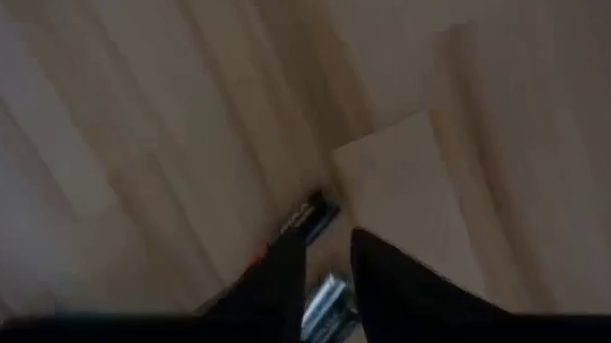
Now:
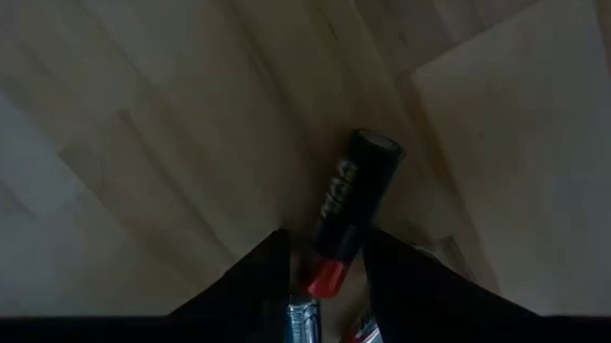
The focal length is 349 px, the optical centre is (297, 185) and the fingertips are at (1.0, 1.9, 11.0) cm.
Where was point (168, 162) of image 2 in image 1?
[178, 189]
